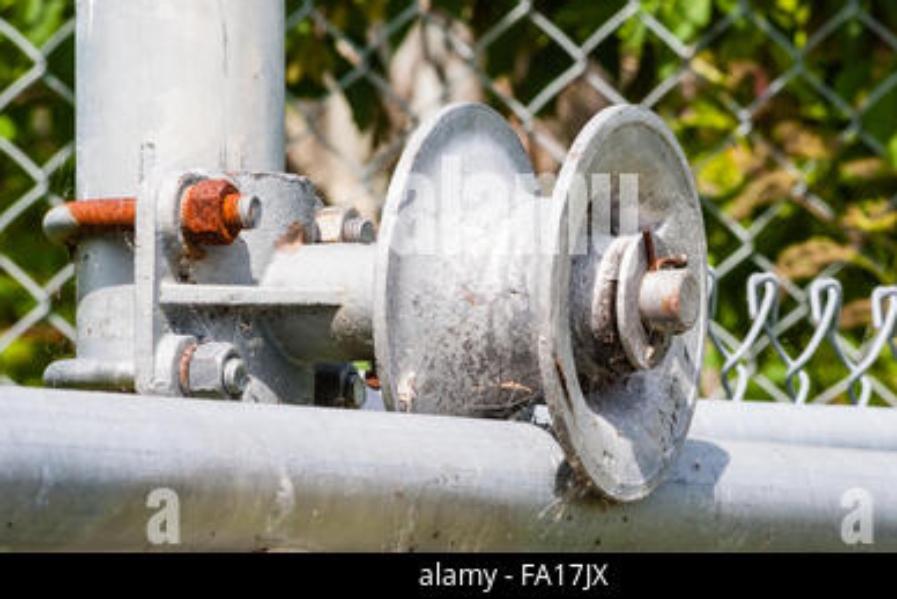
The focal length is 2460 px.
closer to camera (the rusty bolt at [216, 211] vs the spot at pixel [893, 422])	The rusty bolt at [216, 211].
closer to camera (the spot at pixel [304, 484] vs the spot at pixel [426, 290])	The spot at pixel [304, 484].
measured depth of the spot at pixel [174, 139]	749 mm.
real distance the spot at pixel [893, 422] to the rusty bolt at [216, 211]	269 mm.
